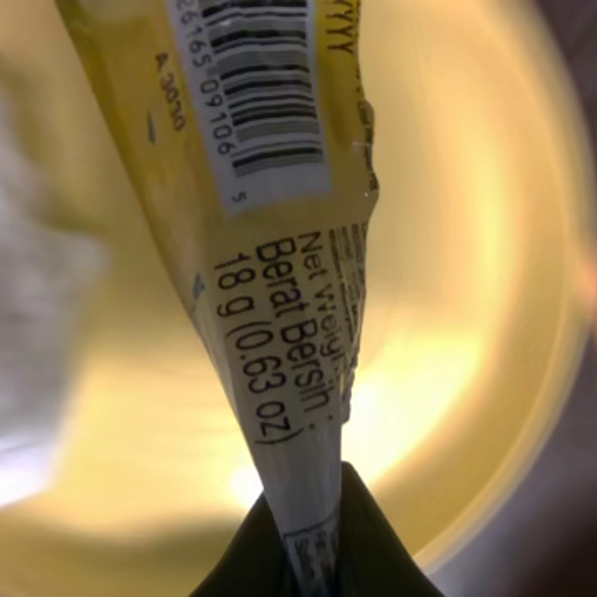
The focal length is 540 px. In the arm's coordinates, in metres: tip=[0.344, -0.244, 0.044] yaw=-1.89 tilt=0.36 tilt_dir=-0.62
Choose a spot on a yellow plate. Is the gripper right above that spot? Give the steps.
Yellow plate: pixel (480, 239)
Spot straight below the gripper: (285, 408)
Error right in the picture ~ 0.048 m
Error up in the picture ~ 0.044 m
Picture right, in the arm's axes = (cos(yaw), sin(yaw)) = (cos(-1.89), sin(-1.89)) = (-0.314, -0.949)
Picture up, in the arm's axes = (-sin(yaw), cos(yaw)) = (0.949, -0.314)
Move = error right * picture right + error up * picture up = 0.048 * (-0.314, -0.949) + 0.044 * (0.949, -0.314) = (0.027, -0.059) m
Goal = tip + move = (0.344, -0.244) + (0.027, -0.059) = (0.371, -0.303) m
Distance to move = sqrt(0.027**2 + (-0.059)**2) = 0.065 m
Lined up (within 0.02 m)? 0.065 >= 0.02, so no
